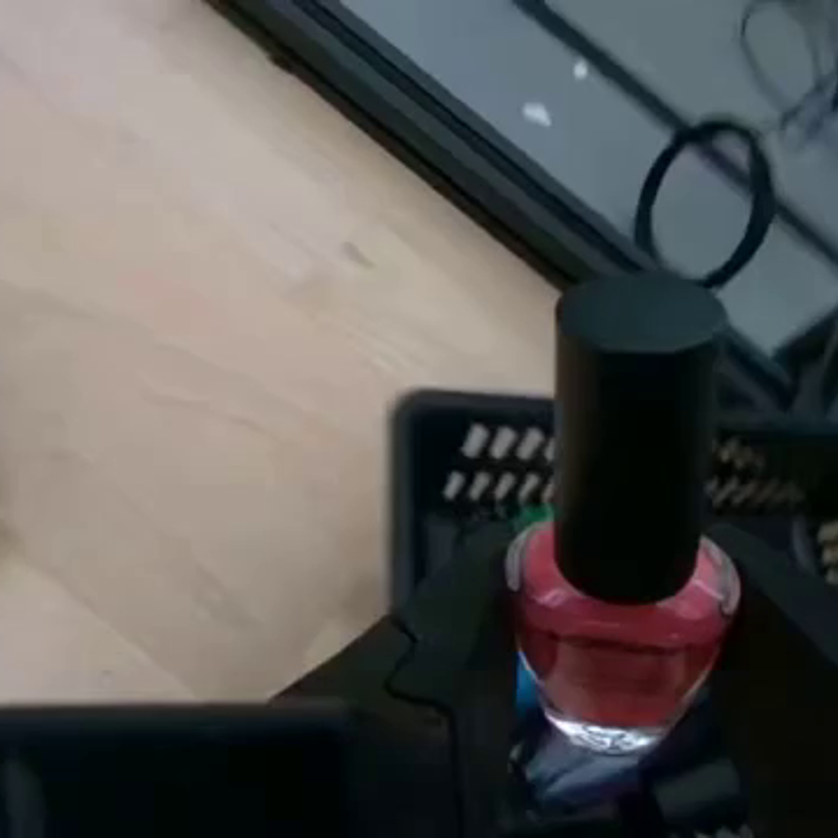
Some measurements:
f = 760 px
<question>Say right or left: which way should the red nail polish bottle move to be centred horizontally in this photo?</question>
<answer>left</answer>
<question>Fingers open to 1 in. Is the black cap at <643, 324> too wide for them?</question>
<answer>no</answer>
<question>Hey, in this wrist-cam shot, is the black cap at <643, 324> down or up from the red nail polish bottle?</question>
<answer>up</answer>
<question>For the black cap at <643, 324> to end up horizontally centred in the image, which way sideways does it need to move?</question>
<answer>left</answer>
